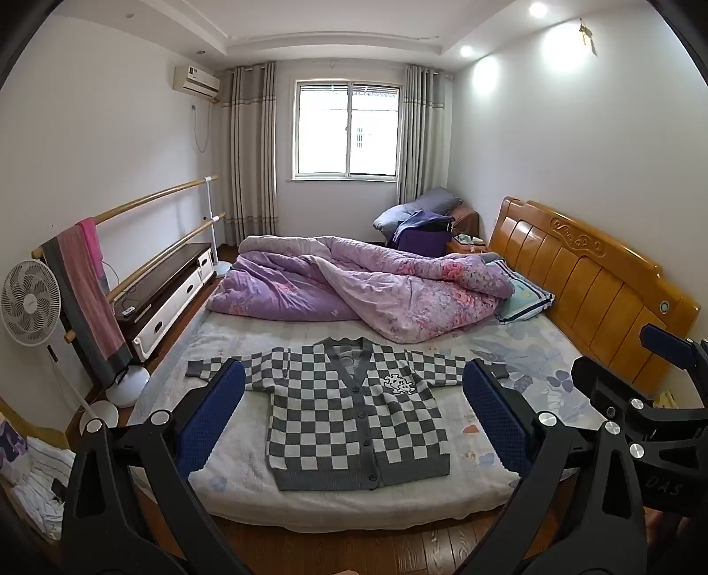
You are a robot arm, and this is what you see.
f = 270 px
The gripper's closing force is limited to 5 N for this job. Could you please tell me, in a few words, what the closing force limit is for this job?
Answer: 5 N
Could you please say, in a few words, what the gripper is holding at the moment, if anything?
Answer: Nothing, it's empty
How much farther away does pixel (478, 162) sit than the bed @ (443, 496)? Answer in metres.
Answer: approximately 1.91 m
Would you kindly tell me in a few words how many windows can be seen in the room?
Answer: One window
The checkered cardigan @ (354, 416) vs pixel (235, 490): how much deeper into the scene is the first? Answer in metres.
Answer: approximately 0.28 m
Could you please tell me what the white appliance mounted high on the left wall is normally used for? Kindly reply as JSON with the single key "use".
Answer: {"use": "cooling or heating the air in a room"}
